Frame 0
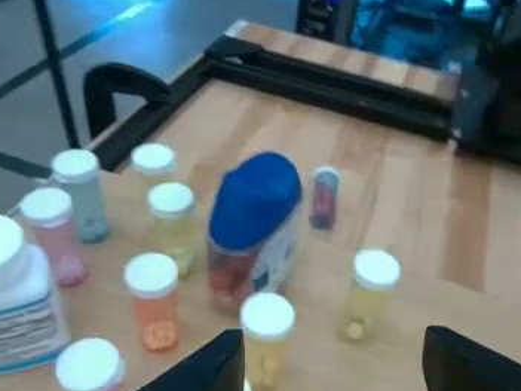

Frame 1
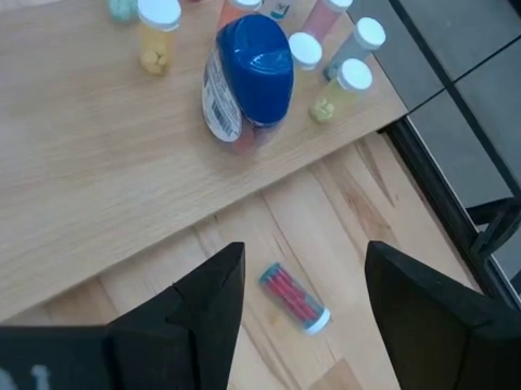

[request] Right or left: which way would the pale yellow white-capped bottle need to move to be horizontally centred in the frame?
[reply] right
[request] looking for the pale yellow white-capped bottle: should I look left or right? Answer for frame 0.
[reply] right
